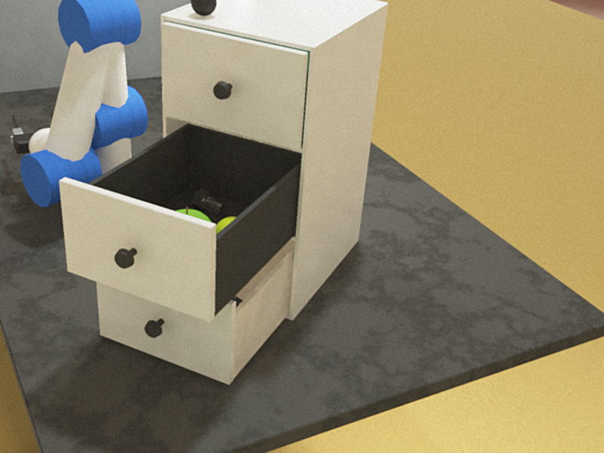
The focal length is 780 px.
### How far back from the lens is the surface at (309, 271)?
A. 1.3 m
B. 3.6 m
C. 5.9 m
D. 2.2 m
A.

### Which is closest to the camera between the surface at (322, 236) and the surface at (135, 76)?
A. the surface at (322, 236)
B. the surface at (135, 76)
A.

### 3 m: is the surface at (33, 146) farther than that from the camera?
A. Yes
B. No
B.

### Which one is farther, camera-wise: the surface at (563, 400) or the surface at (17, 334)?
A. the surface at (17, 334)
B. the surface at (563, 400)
B.

